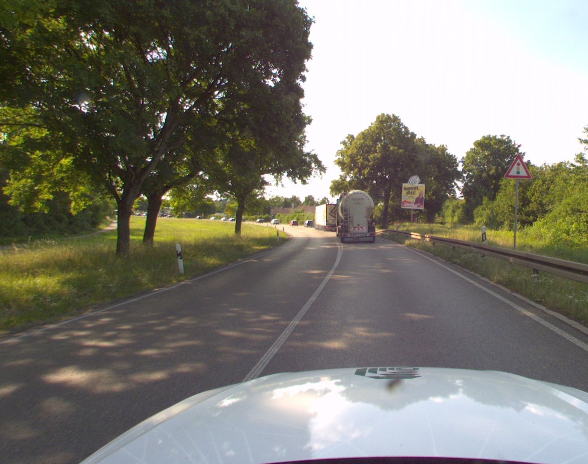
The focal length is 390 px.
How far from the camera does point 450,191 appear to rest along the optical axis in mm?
67755

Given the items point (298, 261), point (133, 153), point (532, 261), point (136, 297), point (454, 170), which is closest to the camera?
point (532, 261)

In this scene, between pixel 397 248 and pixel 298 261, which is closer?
pixel 298 261

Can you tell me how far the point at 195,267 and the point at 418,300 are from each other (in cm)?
1000

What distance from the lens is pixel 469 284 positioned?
28.6 ft

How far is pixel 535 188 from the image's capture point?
28730 mm

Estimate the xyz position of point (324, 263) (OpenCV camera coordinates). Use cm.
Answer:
(124, 116, 1463)

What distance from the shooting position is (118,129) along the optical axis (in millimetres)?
14031

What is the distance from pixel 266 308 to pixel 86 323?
2.83m

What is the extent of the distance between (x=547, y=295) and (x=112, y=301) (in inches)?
355

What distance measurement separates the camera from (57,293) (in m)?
10.6

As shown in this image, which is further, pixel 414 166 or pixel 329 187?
pixel 329 187

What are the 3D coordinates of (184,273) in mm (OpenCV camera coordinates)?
(-3313, 1316, 13851)

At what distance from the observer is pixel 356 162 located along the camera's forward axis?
1829 inches

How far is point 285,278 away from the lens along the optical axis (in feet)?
37.0

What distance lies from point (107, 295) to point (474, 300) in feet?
27.0

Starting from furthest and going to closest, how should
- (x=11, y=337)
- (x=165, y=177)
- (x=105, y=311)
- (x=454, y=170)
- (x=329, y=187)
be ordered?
(x=454, y=170) > (x=329, y=187) > (x=165, y=177) > (x=105, y=311) > (x=11, y=337)

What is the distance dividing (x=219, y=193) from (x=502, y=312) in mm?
28396

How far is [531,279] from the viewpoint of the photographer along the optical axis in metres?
7.30

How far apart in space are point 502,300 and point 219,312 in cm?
514

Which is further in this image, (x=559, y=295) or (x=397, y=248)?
(x=397, y=248)

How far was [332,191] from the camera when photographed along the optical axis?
50472 millimetres

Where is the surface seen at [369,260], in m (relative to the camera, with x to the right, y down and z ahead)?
(3.00, 1.12, 15.02)
